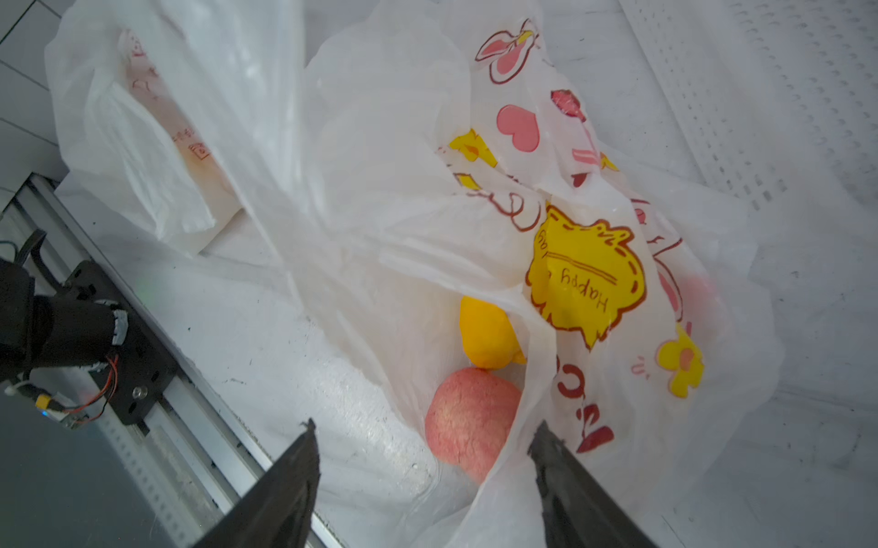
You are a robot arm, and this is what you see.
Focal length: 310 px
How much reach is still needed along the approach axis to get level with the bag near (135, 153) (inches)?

about 7.5 in

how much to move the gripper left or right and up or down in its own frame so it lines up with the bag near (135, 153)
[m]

0.231 m left, 0.060 m up

